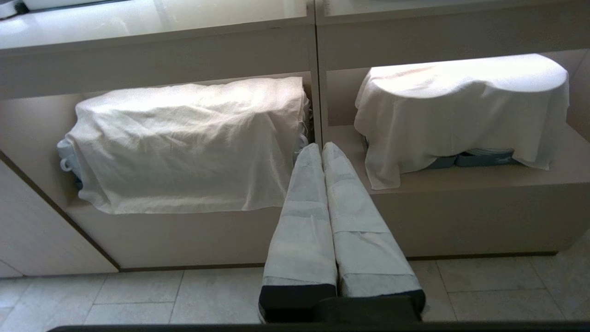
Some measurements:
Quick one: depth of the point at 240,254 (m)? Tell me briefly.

The distance between the lens and the point at 240,254 is 1.108 m.

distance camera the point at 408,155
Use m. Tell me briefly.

The range from the camera to the point at 408,155 is 0.859 m.

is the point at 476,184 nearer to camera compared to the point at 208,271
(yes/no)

yes

